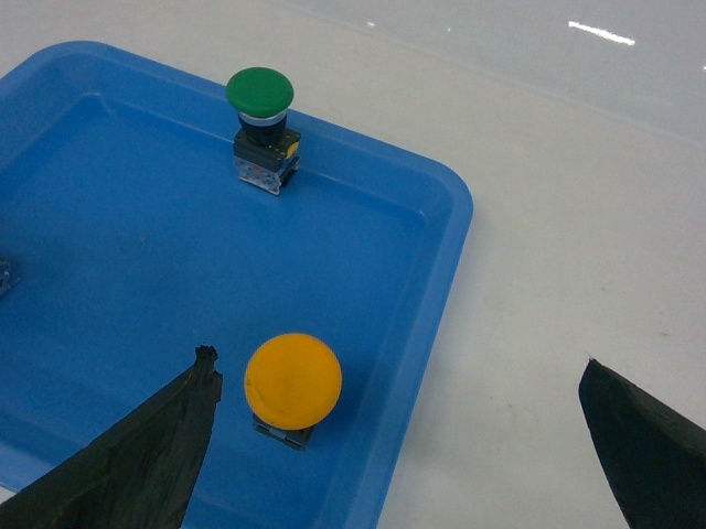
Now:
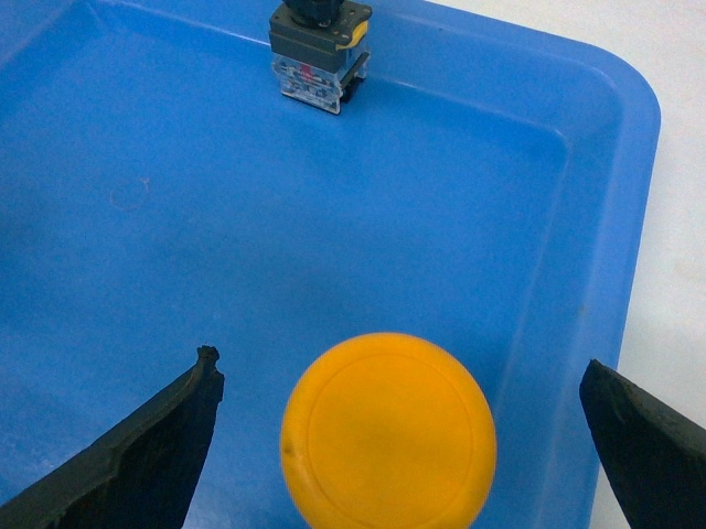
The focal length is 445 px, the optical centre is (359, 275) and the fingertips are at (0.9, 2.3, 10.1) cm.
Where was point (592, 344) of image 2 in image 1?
[417, 343]
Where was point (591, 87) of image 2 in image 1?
[436, 188]
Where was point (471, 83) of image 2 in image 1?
[366, 177]
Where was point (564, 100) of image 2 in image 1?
[422, 194]
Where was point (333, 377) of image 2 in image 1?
[270, 352]
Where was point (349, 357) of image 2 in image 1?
[278, 343]
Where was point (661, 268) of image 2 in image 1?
[476, 300]
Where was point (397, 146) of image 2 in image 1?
[316, 216]
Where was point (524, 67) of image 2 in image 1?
[398, 172]
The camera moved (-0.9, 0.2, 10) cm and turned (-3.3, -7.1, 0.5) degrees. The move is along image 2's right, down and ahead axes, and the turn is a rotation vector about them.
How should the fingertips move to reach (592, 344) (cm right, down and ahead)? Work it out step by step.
Match in image 1: (417, 343)
Lens distortion: small
Without the rotation = (417, 343) rotated by (3.3, 7.1, -0.5) degrees = (474, 318)
Parallax in x = 474 − 592 = -118 px
Pixels from centre = 474 − 359 = 115 px
Depth = (focal length × move right − pixels from centre × move ahead) ÷ parallax = (445 × (-0.9) − 115 × 10) ÷ (-118) = (-400.5 − 1150) ÷ (-118) = -1550.5 ÷ (-118) = 13.1 cm
Right of the camera = (x − centre x) × depth ÷ focal length = (592 − 359) × 13.1 ÷ 445 = 6.9 cm
Down from the camera = (y − centre y) × depth ÷ focal length = (344 − 275) × 13.1 ÷ 445 = 2.0 cm
From the fingertips = (right, down, depth) − fingertips = (6.9, 2.0, 13.1) − (0.9, 2.3, 10.1) = (6.0, -0.3, 3.0) cm
Would the fingertips close on that exact spot? no
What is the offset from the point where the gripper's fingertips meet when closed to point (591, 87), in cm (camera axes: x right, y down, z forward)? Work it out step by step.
Match in image 1: (436, 188)
Lens distortion: small
Without the rotation = (436, 188) rotated by (3.3, 7.1, -0.5) degrees = (495, 157)
Parallax in x = 495 − 591 = -96 px
Pixels from centre = 495 − 359 = 136 px
Depth = (focal length × move right − pixels from centre × move ahead) ÷ parallax = (445 × (-0.9) − 136 × 10) ÷ (-96) = (-400.5 − 1360) ÷ (-96) = -1760.5 ÷ (-96) = 18.3 cm
Right of the camera ≈ 9.7 cm
Down from the camera ≈ -7.8 cm
From the fingertips = (right, down, depth) − fingertips = (9.7, -7.8, 18.3) − (0.9, 2.3, 10.1) = (8.8, -10.1, 8.2) cm
Would the fingertips close on that exact spot? no
